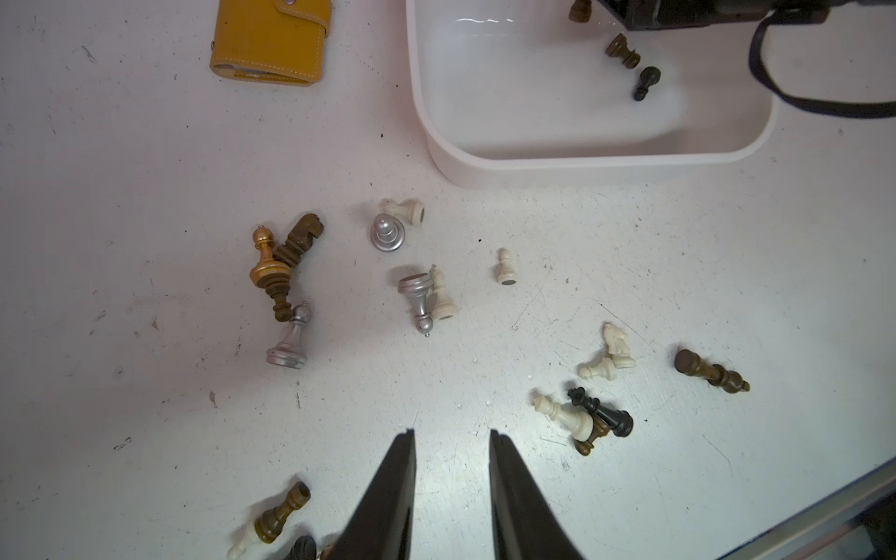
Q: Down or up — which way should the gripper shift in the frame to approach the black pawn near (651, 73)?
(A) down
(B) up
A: (B) up
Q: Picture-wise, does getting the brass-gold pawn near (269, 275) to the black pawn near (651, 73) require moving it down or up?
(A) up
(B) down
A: (A) up
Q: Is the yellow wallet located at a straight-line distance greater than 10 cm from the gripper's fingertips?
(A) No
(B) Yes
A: (B) Yes
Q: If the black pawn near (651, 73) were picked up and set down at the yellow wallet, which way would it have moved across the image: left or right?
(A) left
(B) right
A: (A) left
